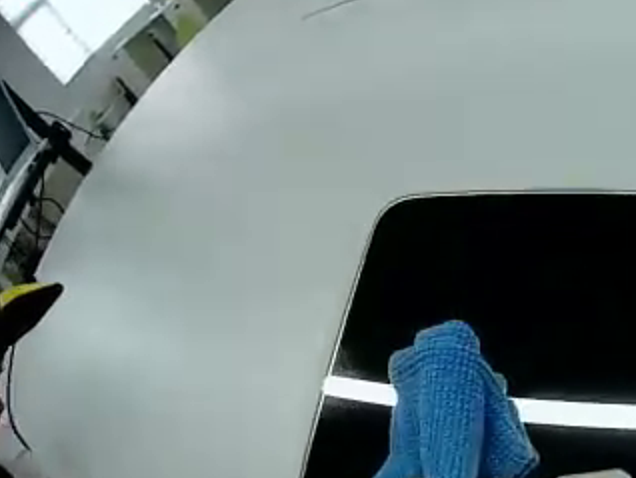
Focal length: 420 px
The camera is separated from point column 159, row 375 by 25.1 cm.
Looking through the camera, point column 165, row 359 is about 25.6 cm away.
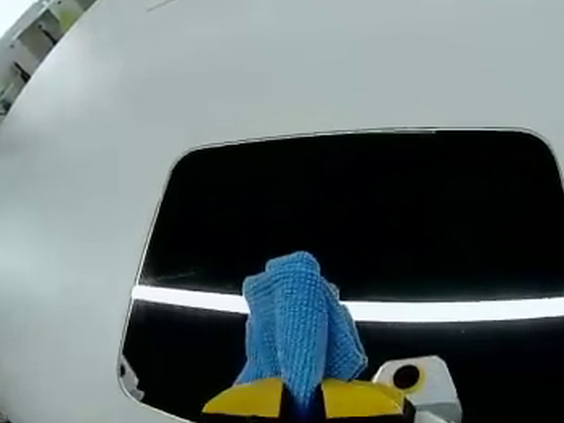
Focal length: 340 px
The camera is separated from point column 301, row 68 by 22.7 cm.
Looking through the camera, point column 563, row 319 is about 9.6 cm away.
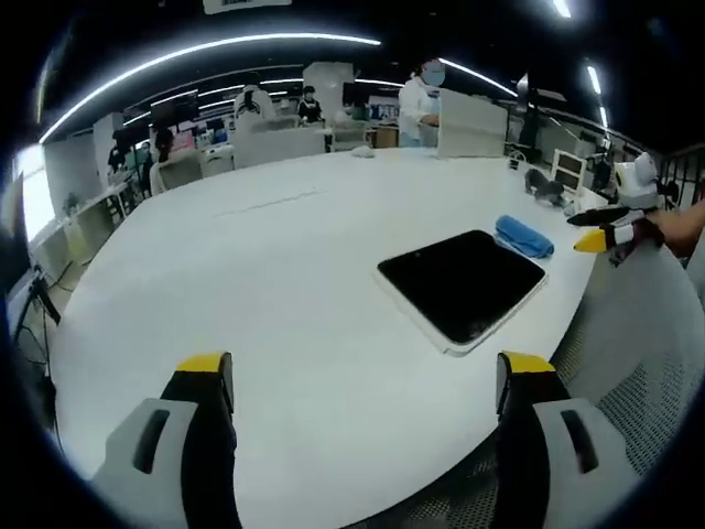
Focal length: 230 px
The camera is separated from point column 324, row 108 by 434.1 cm.
Looking through the camera, point column 321, row 427 is about 15.2 cm away.
